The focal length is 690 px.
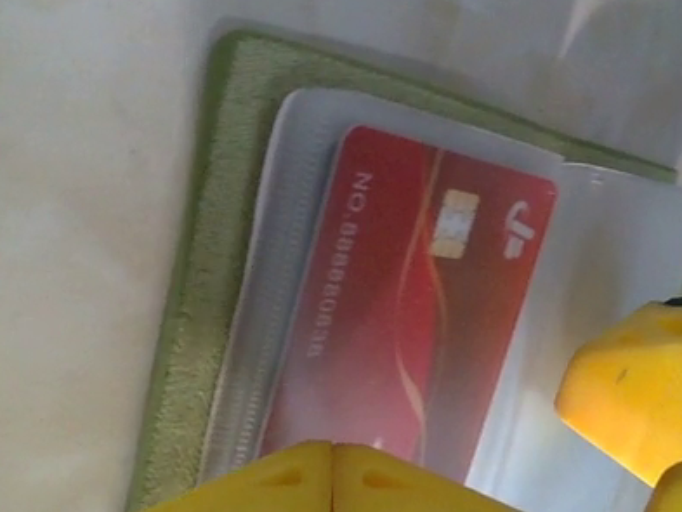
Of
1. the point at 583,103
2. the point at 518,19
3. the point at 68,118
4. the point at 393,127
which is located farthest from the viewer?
the point at 583,103

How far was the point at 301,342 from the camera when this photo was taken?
96 millimetres

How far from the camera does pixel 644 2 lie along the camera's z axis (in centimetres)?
15.6

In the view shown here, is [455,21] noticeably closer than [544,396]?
Yes

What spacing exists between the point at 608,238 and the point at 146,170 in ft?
0.355

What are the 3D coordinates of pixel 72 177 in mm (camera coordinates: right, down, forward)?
(-30, -9, 76)

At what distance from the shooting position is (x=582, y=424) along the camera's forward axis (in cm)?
14.3

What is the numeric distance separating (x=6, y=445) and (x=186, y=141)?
0.042 meters

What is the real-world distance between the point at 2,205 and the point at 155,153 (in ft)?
0.061

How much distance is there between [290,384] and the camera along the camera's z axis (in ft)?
0.318

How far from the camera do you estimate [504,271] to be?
122 mm

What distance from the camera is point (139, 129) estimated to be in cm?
8.0

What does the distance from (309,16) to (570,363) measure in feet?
0.300

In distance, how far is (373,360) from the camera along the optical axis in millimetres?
106

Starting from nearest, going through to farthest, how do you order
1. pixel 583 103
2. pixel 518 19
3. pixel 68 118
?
pixel 68 118 < pixel 518 19 < pixel 583 103

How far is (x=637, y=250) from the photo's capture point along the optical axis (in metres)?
0.165

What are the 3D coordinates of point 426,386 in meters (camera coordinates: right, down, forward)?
(0.014, 0.022, 0.117)

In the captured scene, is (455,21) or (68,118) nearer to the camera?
(68,118)

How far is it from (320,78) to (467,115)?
36mm

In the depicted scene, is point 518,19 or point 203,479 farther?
point 518,19

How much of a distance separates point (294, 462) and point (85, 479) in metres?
0.028

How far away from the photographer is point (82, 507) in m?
0.091

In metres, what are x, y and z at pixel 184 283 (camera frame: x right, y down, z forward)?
(-0.020, 0.004, 0.088)
